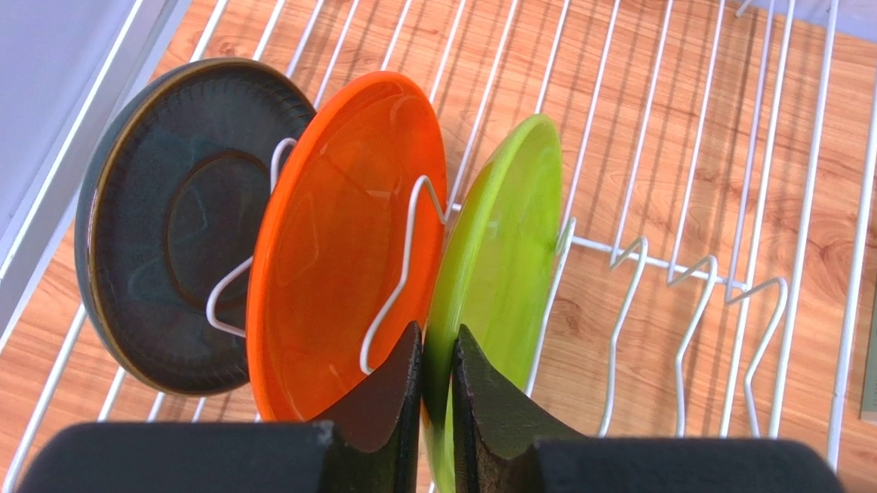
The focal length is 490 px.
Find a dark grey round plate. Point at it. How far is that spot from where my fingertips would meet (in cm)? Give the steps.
Where the fingertips would meet: at (439, 339), depth ≈ 14.9 cm
Dark grey round plate: at (174, 197), depth ≈ 18.1 cm
Forward = object depth − fingertip depth = 18.1 − 14.9 = 3.2 cm
Right of the fingertips ≈ -9.9 cm
Down from the fingertips ≈ -4.8 cm
Distance = √(forward² + right² + down²) = √(3.2² + (-9.9)² + (-4.8)²) = 11.5 cm
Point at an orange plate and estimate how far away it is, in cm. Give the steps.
Pixel: (325, 272)
Edges: (259, 411), (412, 82)
Apparent size = √((412 − 259)² + (411 − 82)²) = 363 px
Real size ≈ 12.8 cm
Distance = focal length × real size ÷ apparent size = 490 × 12.8 ÷ 363 = 17.3 cm
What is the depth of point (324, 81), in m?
0.298
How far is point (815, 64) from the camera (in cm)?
31.4
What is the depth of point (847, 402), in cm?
26.8
